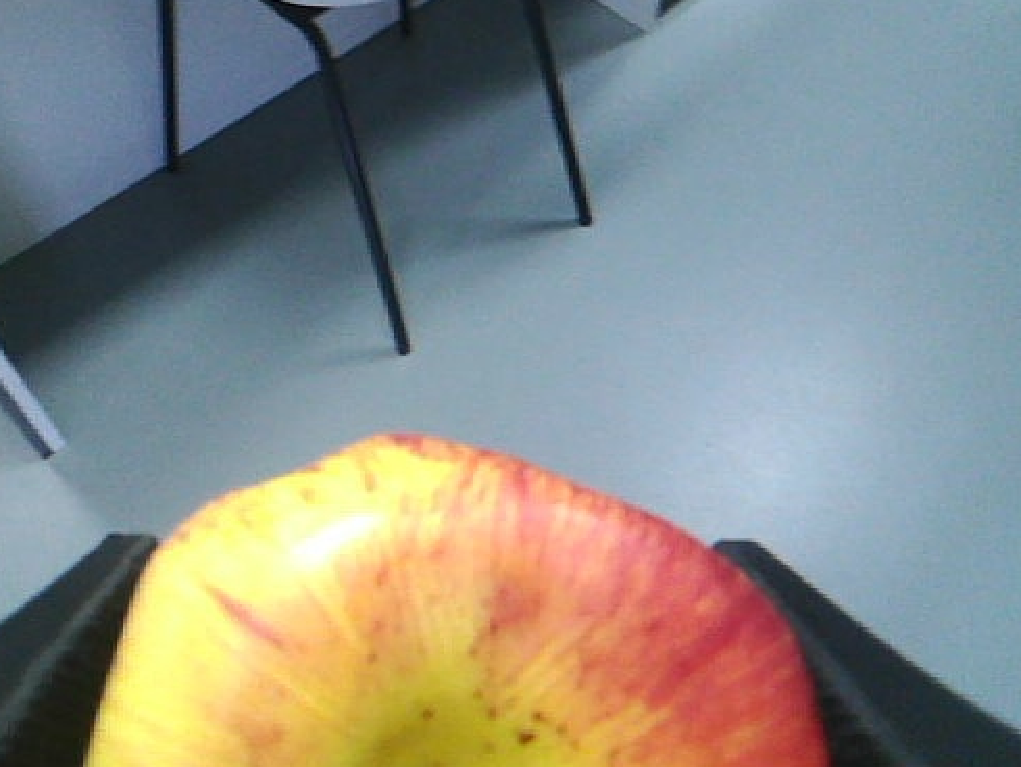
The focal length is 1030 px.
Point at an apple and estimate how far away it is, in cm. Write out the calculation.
Position in the image: (461, 659)
Endpoints: (115, 661), (801, 661)
Span in the image = 801 - 115 = 686 px
Real span ≈ 6.2 cm
Depth = focal length × real span / span in the image = 1030 × 6.2 / 686 = 9.3 cm
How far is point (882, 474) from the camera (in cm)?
130.1
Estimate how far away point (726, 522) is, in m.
1.268
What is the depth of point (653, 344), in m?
1.418
